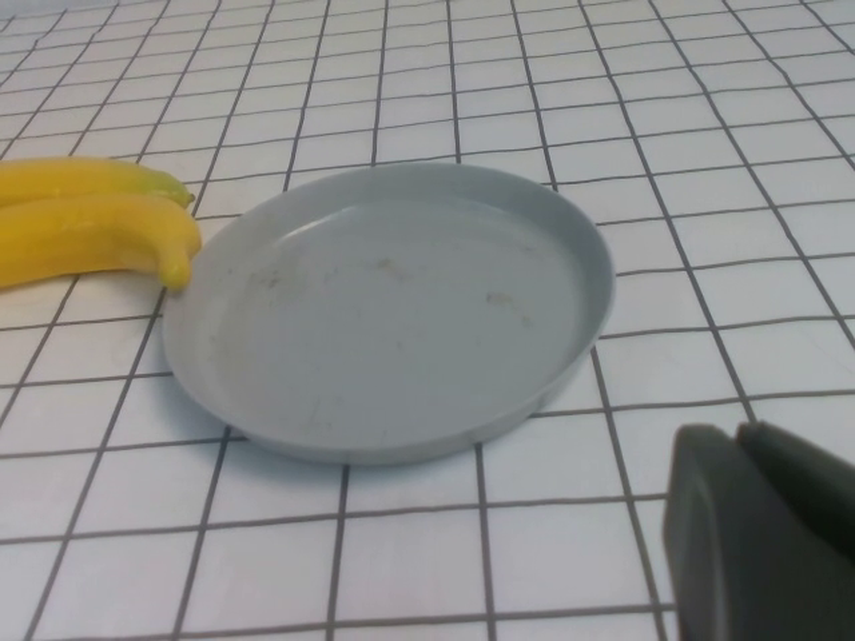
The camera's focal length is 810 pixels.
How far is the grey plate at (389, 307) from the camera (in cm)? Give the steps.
Physical size ~ 18.5 cm
Edge pixels: (163, 335), (613, 294)
Size in pixels = sqrt((613 - 163)**2 + (335 - 294)**2) = 452 px
Distance = focal length * physical size / size in pixels = 810 * 18.5 / 452 = 33.2 cm
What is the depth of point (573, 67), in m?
0.526
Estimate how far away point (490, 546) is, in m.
0.265
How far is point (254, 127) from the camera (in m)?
0.519
